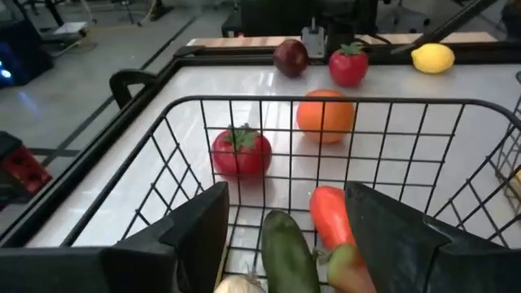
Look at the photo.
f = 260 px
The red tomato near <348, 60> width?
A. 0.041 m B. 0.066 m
B
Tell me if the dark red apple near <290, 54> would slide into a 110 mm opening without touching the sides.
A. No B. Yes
B
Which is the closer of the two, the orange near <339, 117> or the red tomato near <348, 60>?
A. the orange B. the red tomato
A
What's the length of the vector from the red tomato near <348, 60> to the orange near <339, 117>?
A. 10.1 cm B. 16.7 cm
B
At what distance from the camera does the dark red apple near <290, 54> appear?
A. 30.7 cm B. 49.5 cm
B
